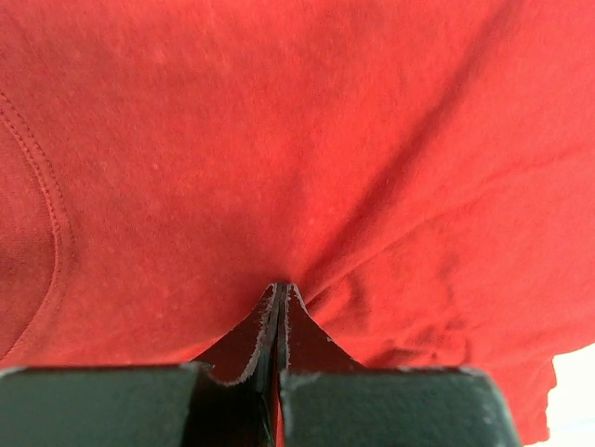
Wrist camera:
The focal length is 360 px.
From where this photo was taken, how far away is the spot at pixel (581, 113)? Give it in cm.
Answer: 13.8 cm
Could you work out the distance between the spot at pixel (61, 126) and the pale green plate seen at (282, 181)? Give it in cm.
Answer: not in frame
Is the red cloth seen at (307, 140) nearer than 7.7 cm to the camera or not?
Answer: no
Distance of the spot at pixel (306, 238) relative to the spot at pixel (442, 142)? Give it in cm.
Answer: 6.2 cm
